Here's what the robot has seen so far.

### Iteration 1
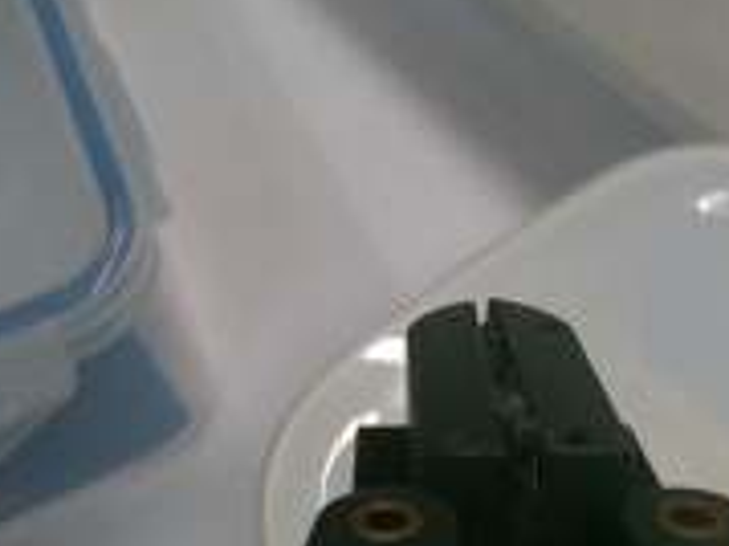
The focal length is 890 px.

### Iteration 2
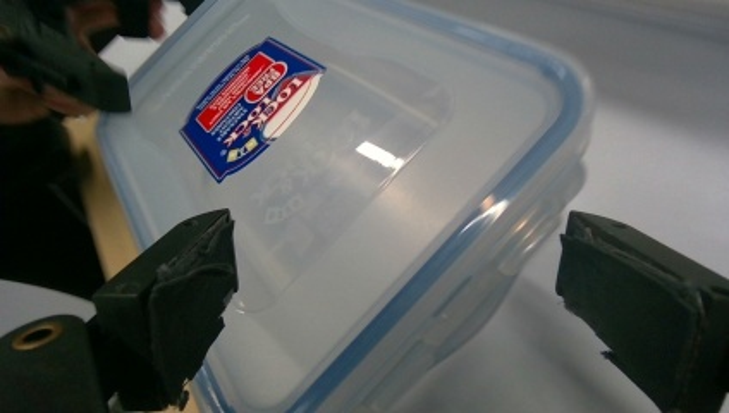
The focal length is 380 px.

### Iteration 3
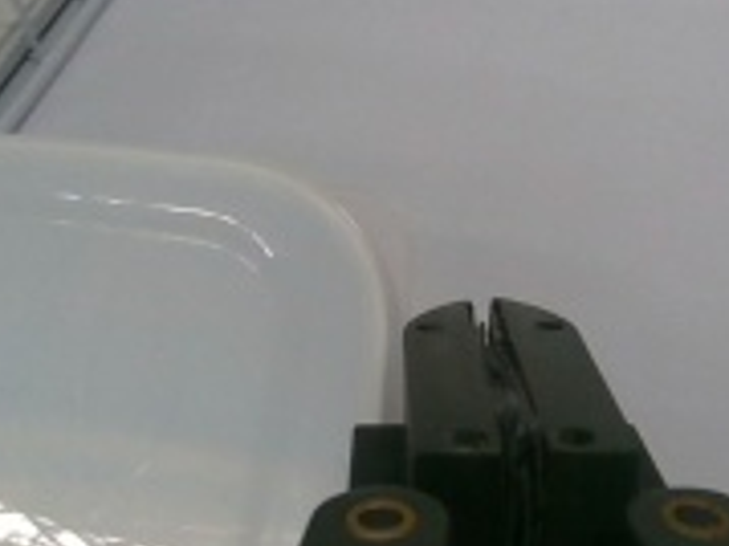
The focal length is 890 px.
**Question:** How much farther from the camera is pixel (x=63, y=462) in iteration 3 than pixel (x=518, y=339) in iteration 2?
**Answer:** 3.9 cm.

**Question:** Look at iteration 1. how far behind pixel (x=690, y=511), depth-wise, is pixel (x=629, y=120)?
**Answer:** Approx. 17.3 cm.

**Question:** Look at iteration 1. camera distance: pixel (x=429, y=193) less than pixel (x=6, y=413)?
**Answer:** No.

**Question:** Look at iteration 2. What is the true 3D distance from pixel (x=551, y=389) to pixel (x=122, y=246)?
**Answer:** Approx. 29.3 cm.

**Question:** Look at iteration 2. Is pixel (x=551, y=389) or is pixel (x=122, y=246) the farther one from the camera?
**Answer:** Pixel (x=122, y=246).

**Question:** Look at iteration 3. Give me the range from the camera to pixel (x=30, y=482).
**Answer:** Approx. 16.7 cm.

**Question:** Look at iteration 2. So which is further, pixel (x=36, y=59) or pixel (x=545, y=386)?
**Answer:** Pixel (x=36, y=59).

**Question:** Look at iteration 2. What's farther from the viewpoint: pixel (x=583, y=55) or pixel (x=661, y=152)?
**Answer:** Pixel (x=583, y=55).

